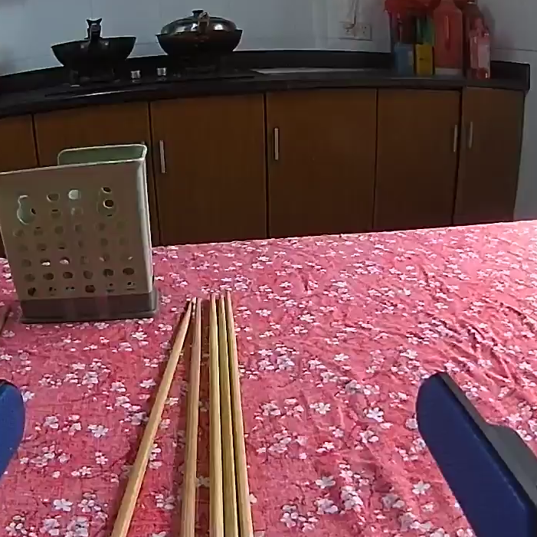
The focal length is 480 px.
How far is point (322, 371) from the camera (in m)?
0.337
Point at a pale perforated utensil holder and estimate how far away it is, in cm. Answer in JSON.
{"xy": [75, 220], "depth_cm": 37.9}
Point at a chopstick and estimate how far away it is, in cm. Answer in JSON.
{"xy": [181, 330], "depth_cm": 38.8}
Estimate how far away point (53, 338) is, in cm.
39.0
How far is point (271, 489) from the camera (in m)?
0.239
